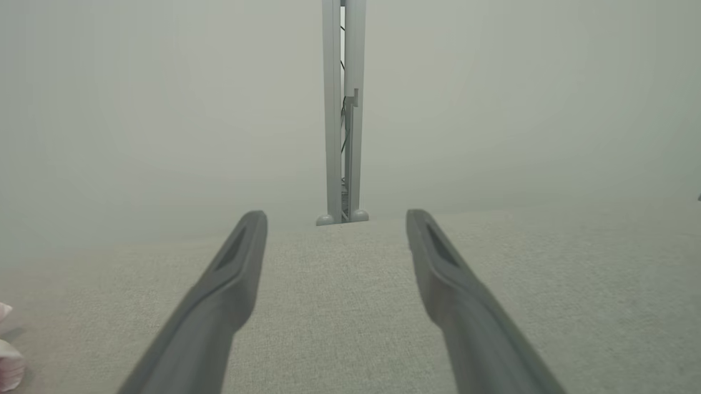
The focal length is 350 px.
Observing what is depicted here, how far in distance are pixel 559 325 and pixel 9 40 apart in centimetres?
83.8

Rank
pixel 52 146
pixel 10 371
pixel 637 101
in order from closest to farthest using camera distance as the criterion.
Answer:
pixel 10 371 < pixel 52 146 < pixel 637 101

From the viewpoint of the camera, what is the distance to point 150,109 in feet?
2.015

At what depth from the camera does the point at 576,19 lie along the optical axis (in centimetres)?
68.9

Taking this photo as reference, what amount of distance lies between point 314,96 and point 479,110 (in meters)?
0.351

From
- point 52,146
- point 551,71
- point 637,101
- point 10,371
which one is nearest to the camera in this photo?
point 10,371

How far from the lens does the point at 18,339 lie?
0.933 feet

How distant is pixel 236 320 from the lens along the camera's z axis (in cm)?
8.0

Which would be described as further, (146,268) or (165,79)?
(165,79)

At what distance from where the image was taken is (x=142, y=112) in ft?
2.015

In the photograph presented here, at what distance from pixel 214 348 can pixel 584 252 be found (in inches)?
17.05

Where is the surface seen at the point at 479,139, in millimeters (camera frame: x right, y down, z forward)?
(282, -126, 773)

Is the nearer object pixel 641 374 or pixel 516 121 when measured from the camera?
pixel 641 374

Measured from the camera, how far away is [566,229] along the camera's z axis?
0.452m

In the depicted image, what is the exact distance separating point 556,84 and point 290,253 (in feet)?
2.247

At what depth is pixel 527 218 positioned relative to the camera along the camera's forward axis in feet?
1.580

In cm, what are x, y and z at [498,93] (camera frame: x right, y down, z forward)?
(30.9, -21.6, 73.1)

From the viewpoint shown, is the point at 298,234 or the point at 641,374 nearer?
the point at 641,374

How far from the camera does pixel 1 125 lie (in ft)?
1.887

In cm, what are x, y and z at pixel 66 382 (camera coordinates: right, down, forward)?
(-20.0, 13.2, 24.6)

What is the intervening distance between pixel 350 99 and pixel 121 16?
0.413m

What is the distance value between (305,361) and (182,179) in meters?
0.537

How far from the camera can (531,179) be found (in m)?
0.844
